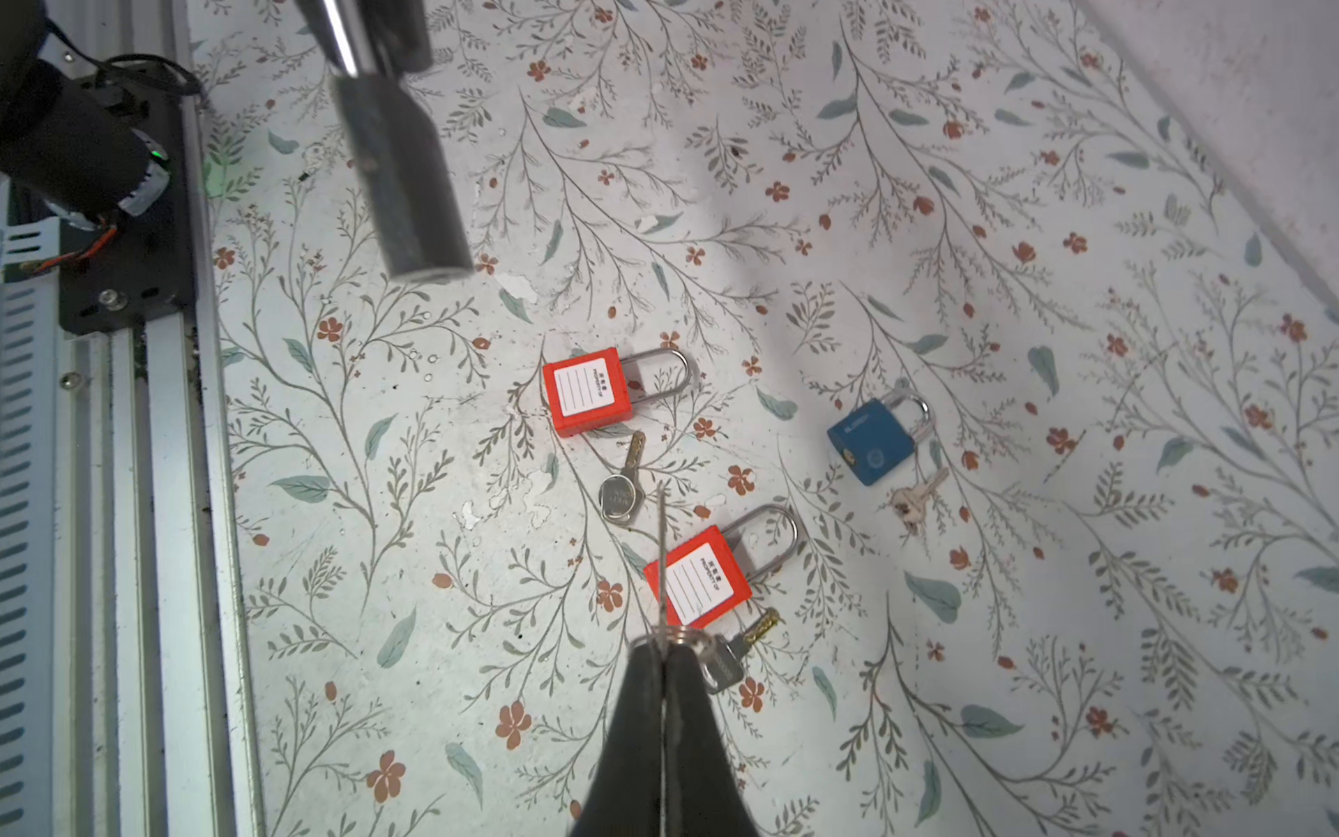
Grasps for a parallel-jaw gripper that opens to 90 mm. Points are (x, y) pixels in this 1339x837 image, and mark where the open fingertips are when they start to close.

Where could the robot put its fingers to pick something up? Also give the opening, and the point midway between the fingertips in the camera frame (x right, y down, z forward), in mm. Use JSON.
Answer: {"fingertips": [[535, 412], [643, 382]], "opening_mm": 67, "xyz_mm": [-46, -4, 285]}

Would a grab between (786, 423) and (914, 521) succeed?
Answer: No

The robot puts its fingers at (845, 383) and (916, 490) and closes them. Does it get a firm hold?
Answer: Yes

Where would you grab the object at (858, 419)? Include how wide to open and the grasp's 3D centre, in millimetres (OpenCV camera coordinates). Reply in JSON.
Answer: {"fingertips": [[856, 388], [918, 472]], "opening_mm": 58, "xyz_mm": [134, 14, 286]}

